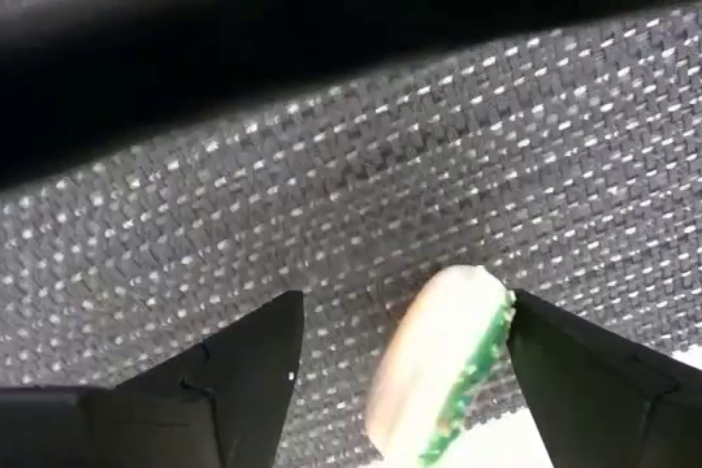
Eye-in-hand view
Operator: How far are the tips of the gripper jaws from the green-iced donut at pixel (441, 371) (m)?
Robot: 0.019 meters.
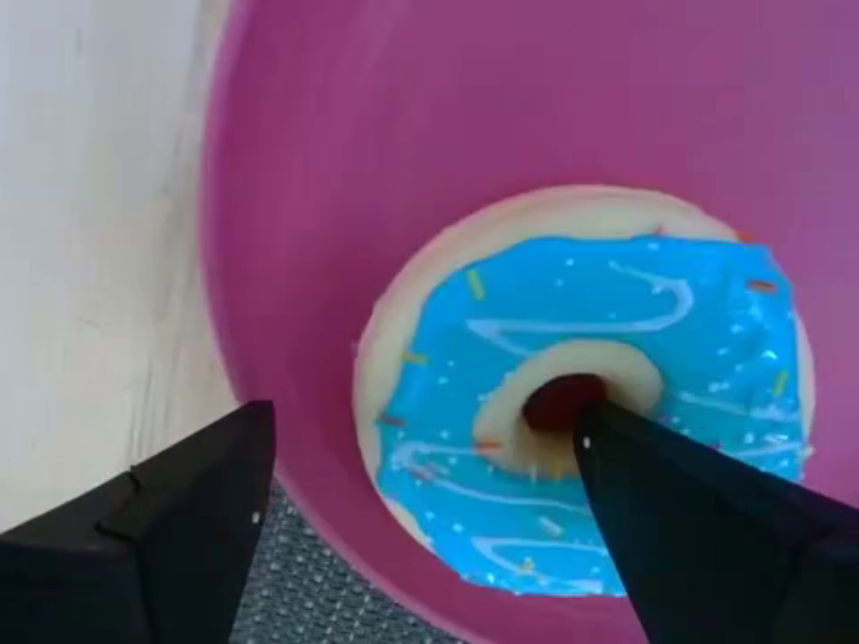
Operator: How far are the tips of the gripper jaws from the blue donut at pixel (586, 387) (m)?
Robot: 0.030 meters.
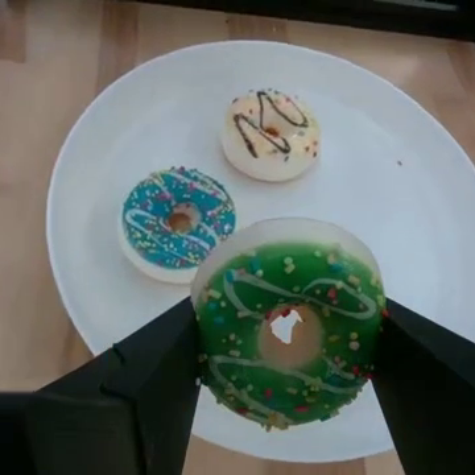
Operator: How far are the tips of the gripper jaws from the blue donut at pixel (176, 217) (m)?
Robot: 0.078 meters.
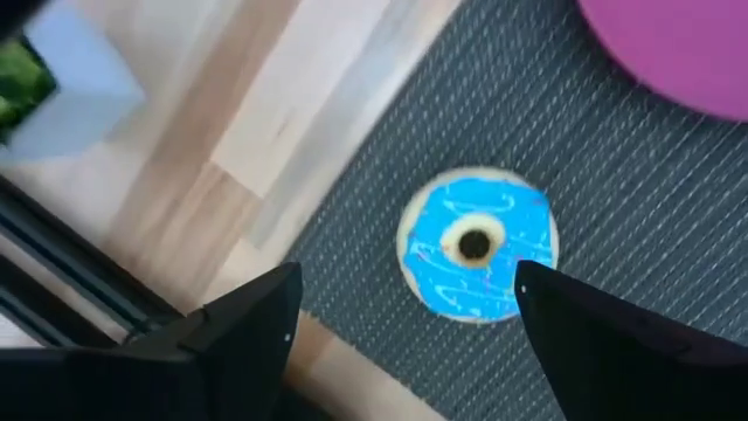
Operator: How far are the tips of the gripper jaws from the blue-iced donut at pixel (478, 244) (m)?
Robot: 0.092 meters.
